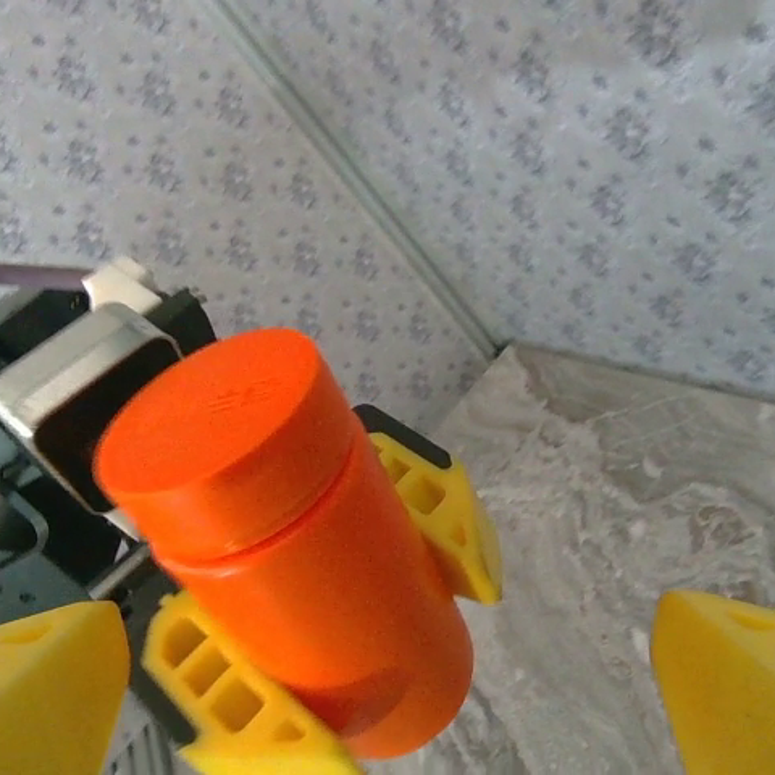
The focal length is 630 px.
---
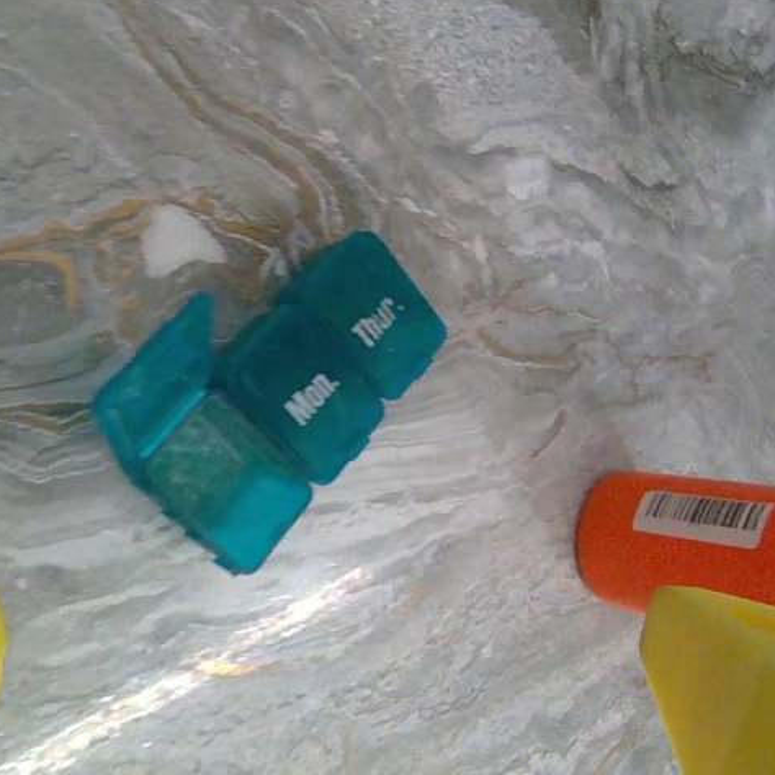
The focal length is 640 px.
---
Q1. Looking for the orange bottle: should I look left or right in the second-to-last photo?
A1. left

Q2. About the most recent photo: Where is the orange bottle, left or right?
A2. right

